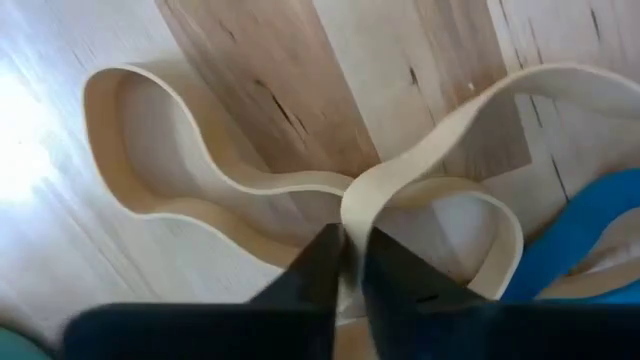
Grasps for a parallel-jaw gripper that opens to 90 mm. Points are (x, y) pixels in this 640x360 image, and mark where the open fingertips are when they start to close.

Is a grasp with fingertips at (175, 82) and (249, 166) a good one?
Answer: No

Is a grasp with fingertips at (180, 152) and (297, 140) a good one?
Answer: Yes

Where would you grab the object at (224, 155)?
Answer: [[220, 194], [261, 109]]

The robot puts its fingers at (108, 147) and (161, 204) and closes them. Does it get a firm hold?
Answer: No

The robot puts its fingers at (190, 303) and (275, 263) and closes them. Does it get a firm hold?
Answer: No

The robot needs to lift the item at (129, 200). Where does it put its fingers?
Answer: [[113, 216], [195, 159]]

